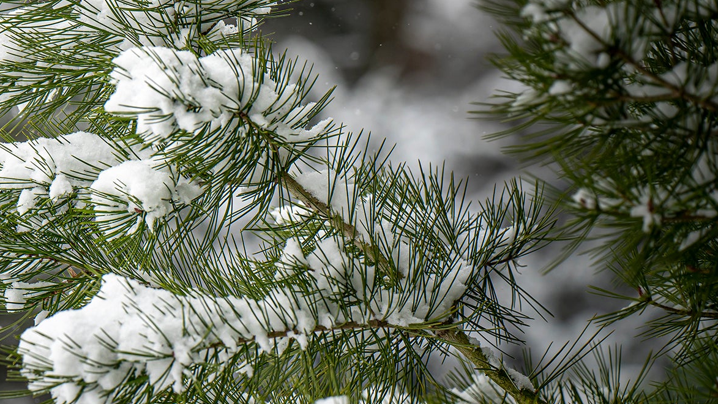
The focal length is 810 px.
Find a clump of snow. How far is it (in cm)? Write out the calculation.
Position in the image: (208, 325)
Endpoints: (23, 364), (469, 272)
Size in the image = sqrt((469 - 23)^2 + (364 - 272)^2) = 455 px
Physical size ≈ 26.0 cm
Distance from the camera = focal length * physical size / size in the image = 810 * 26.0 / 455 = 46.3 cm
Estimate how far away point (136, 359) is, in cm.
44.6
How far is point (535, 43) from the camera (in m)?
0.404
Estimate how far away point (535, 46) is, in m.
0.407
